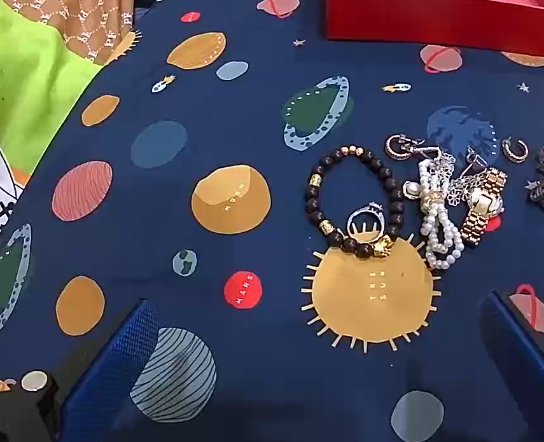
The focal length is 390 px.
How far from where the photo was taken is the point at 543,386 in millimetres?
68

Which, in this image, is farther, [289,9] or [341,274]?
[289,9]

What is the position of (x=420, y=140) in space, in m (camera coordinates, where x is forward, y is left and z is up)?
(0.230, -0.093, 0.050)

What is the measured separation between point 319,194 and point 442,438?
145 millimetres

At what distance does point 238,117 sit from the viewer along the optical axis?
0.845 feet

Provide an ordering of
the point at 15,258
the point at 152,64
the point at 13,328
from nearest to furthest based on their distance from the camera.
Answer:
1. the point at 13,328
2. the point at 15,258
3. the point at 152,64

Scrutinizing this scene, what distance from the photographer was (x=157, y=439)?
16.1cm

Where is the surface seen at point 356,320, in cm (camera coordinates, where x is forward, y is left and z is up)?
(18.1, -4.0, -4.9)

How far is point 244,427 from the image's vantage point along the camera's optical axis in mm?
161

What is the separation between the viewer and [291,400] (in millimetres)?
165

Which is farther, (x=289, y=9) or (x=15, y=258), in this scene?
(x=289, y=9)

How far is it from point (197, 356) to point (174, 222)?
7.8 cm

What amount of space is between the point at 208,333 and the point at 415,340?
3.91 inches

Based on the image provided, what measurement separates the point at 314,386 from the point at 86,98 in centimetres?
28.2

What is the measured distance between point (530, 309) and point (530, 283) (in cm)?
1.5

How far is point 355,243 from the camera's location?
0.20 m

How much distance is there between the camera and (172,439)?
6.31 inches

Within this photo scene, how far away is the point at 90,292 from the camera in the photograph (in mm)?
203

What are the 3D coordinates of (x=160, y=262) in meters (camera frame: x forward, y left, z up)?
(0.209, 0.062, -0.023)

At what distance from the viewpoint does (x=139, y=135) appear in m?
0.26

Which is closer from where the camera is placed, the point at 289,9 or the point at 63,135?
the point at 63,135

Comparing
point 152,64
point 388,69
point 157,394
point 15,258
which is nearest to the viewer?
point 157,394

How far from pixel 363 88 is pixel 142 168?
0.16 meters
